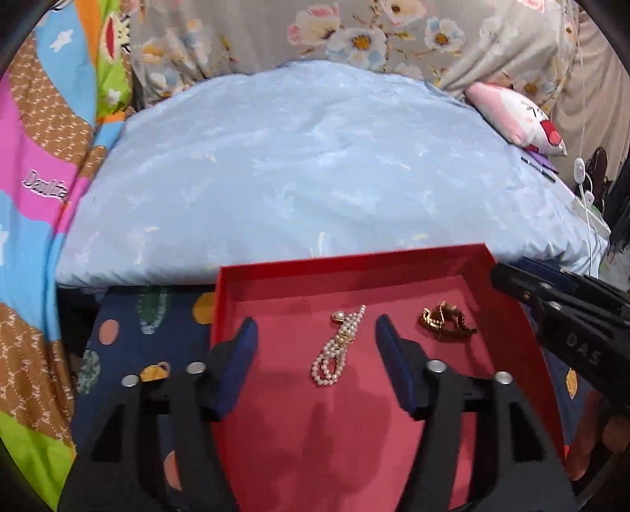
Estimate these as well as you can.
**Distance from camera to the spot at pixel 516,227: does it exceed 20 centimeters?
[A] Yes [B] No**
[A]

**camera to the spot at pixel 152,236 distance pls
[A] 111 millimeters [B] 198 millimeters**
[B]

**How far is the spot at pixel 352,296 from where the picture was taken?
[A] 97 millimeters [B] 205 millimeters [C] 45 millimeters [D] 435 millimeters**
[B]

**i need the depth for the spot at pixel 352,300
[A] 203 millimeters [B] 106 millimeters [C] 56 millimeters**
[A]

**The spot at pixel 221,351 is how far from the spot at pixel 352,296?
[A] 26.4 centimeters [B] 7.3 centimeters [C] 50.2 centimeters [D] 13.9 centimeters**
[D]

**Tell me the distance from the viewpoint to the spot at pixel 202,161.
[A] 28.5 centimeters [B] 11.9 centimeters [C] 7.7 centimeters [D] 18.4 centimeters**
[A]

